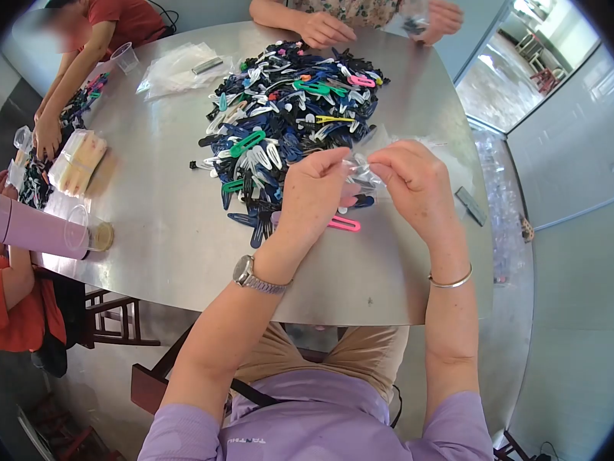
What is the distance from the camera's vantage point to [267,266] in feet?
0.747

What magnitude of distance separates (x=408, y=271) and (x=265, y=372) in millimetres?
339

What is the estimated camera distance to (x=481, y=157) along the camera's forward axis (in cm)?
63.6

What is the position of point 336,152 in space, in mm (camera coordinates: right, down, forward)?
(34, -91, 262)

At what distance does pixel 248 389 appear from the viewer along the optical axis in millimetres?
354

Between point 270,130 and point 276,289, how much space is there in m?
0.230

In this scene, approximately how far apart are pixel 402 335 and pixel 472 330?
0.249 metres

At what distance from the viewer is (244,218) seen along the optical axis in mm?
316

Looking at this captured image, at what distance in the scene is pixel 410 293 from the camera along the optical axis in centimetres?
35.0

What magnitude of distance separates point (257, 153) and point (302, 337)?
920 millimetres

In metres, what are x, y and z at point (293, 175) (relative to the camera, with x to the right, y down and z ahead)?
(-0.014, -0.057, 0.240)

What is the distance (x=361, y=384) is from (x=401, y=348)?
0.143m

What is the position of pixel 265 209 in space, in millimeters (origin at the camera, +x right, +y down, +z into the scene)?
(-54, -28, 308)

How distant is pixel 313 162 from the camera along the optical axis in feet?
0.796

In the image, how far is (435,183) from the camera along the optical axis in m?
0.192

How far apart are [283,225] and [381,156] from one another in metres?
0.123

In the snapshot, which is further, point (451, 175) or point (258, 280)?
point (451, 175)

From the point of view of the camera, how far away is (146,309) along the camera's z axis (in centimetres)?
102.2

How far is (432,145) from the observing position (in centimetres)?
34.1

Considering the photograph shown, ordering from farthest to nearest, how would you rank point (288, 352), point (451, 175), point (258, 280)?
point (288, 352) → point (451, 175) → point (258, 280)

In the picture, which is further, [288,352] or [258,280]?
[288,352]

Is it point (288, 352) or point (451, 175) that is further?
point (288, 352)

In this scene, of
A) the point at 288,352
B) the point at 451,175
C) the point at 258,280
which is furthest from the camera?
the point at 288,352
